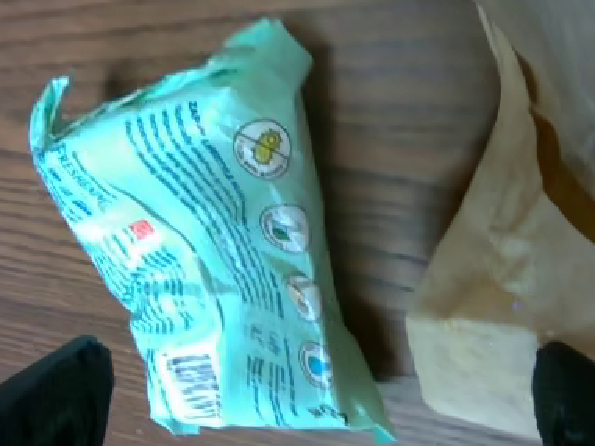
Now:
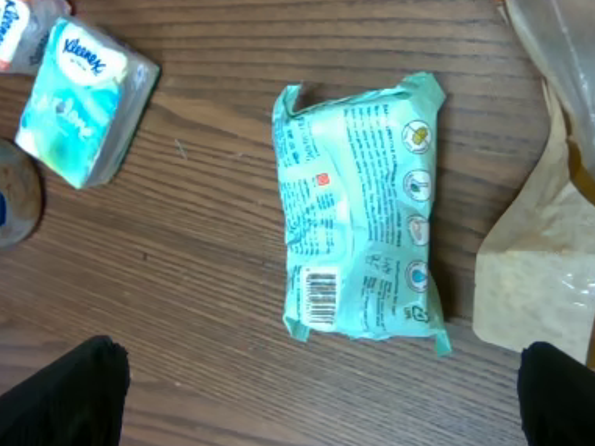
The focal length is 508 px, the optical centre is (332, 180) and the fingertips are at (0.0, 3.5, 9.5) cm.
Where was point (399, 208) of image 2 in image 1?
[268, 262]
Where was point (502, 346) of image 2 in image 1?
[469, 420]
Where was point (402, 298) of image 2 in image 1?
[301, 394]
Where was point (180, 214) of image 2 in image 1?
out of view
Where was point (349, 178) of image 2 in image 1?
[180, 222]
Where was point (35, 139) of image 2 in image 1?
out of view
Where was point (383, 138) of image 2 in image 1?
[206, 159]
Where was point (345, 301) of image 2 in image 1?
[230, 390]
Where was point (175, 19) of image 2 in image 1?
out of view
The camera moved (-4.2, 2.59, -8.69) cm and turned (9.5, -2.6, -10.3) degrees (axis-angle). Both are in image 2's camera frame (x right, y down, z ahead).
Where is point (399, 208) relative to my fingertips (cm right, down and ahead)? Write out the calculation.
Same point in image 1: (268, 262)
Lens distortion: small
Without the rotation = (268, 262) rotated by (-9.5, 2.6, 10.3) degrees = (267, 339)
Disparity in x = 267 - 399 = -132 px
Pixels from centre = 267 - 332 = -65 px
Depth = (focal length * move right - pixels from centre * move ahead) / disparity = (508 * (-4.2) - (-65) * (-8.69)) / (-132) = (-2133.6 - 564.85) / (-132) = -2698.45 / (-132) = 20.4 cm
Right of the camera = (x - centre x) * depth / focal length = (399 - 332) * 20.4 / 508 = 2.7 cm
Down from the camera = (y - centre y) * depth / focal length = (208 - 180) * 20.4 / 508 = 1.1 cm
From the fingertips = (right, down, depth) - fingertips = (2.7, 1.1, 20.4) - (0.0, 3.5, 9.5) = (2.7, -2.4, 10.9) cm
Is that point where the fingertips would close? no
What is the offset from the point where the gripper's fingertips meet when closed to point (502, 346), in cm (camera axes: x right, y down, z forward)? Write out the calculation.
Same point in image 1: (469, 420)
Lens distortion: small
Without the rotation = (469, 420) rotated by (-9.5, 2.6, 10.3) degrees = (451, 563)
Disparity in y = 563 - 346 = 217 px
Pixels from centre = 563 - 180 = 383 px
Depth = (focal length * move down - pixels from centre * move ahead) / disparity = (508 * 2.59 - 383 * (-8.69)) / 217 = (1315.72 - (-3328.27)) / 217 = 4643.99 / 217 = 21.4 cm
Right of the camera = (x - centre x) * depth / focal length = (502 - 332) * 21.4 / 508 = 7.2 cm
Down from the camera = (y - centre y) * depth / focal length = (346 - 180) * 21.4 / 508 = 7.0 cm
From the fingertips = (right, down, depth) - fingertips = (7.2, 7.0, 21.4) - (0.0, 3.5, 9.5) = (7.2, 3.5, 11.9) cm
Is that point where the fingertips would close? no
